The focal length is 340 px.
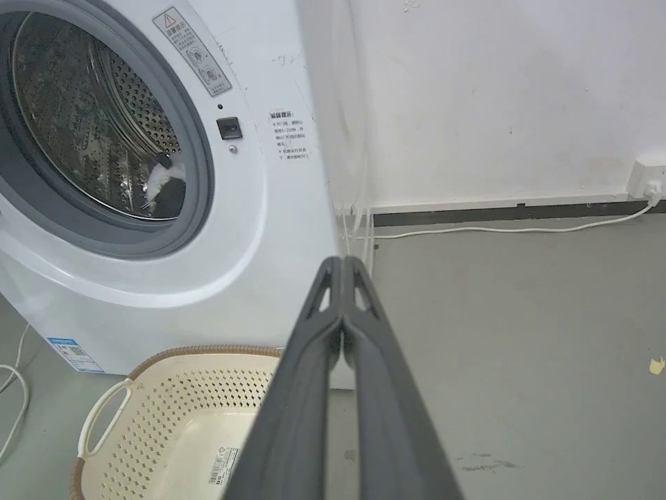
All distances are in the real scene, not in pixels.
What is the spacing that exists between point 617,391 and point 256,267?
2.086ft

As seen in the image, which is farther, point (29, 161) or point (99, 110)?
point (99, 110)

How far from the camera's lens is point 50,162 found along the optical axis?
547 mm

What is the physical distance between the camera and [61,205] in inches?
20.95

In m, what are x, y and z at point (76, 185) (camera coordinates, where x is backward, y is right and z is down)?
(-0.574, -0.430, -0.108)

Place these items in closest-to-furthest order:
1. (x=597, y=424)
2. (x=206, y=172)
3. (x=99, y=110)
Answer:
(x=206, y=172) → (x=597, y=424) → (x=99, y=110)

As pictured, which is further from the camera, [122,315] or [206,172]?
[122,315]

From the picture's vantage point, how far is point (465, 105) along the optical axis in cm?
79.6

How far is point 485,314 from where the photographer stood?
0.726m

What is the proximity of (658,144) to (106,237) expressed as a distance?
116.5 cm

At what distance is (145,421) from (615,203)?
45.35 inches

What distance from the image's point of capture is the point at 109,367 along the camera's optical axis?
66.3cm

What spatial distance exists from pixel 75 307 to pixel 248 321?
1.018 feet

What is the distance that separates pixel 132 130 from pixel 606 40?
948 mm

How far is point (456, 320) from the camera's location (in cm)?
72.5

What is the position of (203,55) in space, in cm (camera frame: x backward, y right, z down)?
(-33.7, -12.4, -18.5)

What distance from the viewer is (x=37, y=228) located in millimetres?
508

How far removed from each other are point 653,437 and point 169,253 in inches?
30.88

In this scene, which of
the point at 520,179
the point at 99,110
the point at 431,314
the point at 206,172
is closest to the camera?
the point at 206,172

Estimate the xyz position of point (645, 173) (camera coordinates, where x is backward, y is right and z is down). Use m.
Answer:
(-0.788, 0.733, -0.181)

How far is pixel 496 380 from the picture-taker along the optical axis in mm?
602

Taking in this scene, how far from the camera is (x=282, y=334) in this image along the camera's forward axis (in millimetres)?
521
